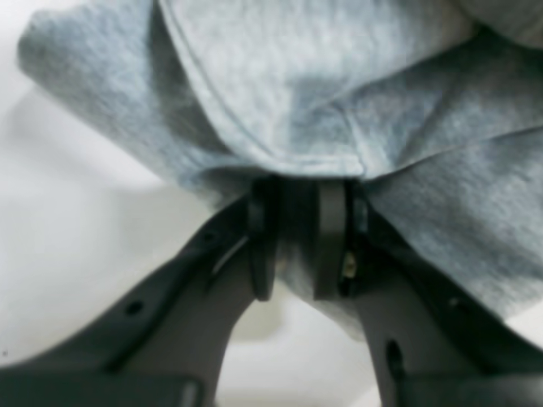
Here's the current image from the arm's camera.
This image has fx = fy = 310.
Prompt: What depth would a depth sensor at the camera report for point (459, 298)? Use inches.
Response: 2.4

Prompt: Which one is deeper in the image, point (99, 297) or point (442, 305)?
Response: point (99, 297)

Prompt: Depth estimate for point (281, 367), please. Use inches.
Response: 5.1

Prompt: What is the true 3D distance from point (397, 328) to point (194, 213)? Use inches.
Response: 3.0

Prompt: If I drew a straight line from point (95, 243) to point (281, 367), how long would it be? Use inches.
Response: 3.4

